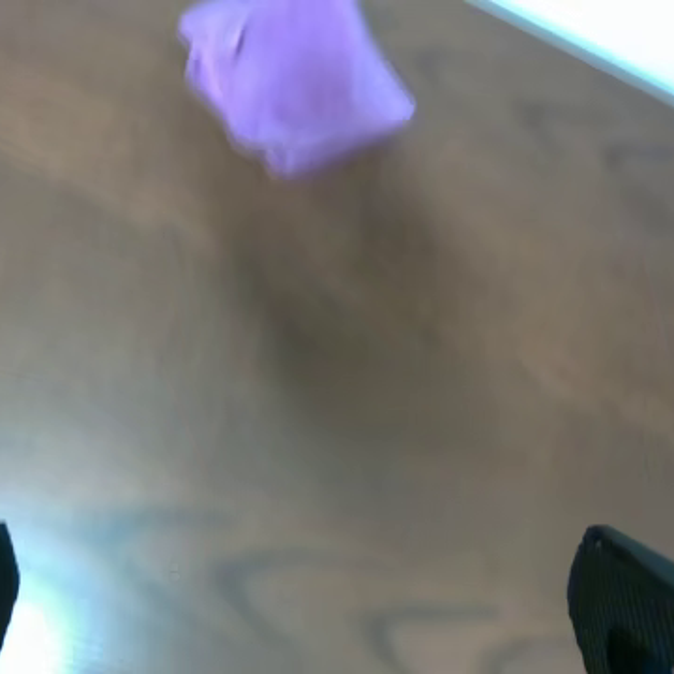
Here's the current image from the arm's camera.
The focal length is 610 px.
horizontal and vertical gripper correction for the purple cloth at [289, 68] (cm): 0.0 to the right, 5.4 up
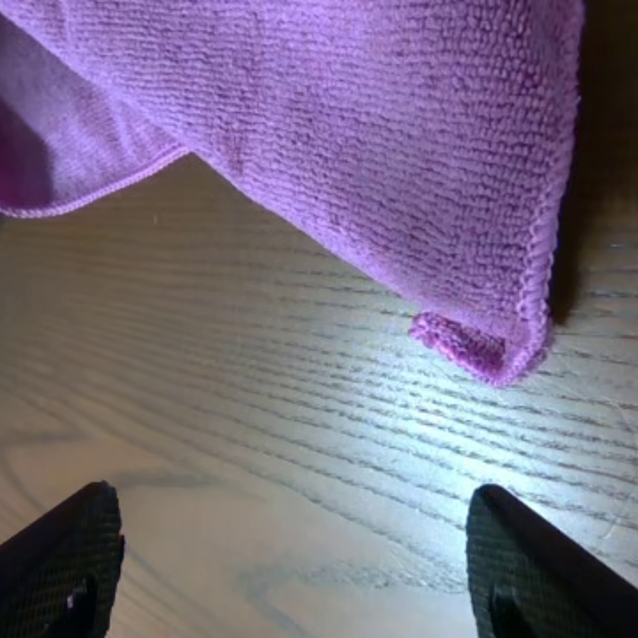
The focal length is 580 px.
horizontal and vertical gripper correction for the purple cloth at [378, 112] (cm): 2.0 to the right, 5.9 up
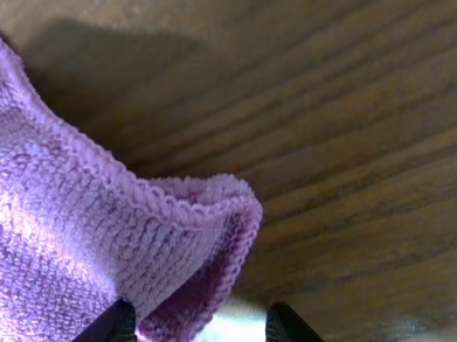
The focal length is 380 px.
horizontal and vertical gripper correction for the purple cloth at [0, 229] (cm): 5.6 to the left, 1.8 up
